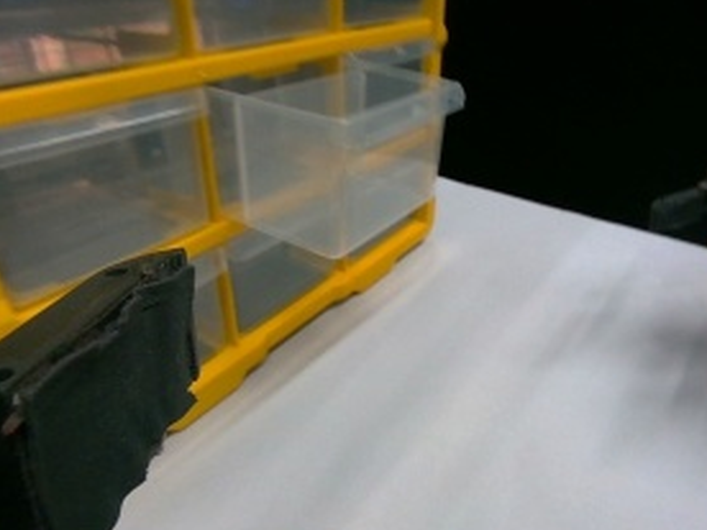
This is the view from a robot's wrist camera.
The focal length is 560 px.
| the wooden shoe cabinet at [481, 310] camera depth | Can't see any wooden shoe cabinet |
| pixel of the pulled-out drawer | [334, 157] |
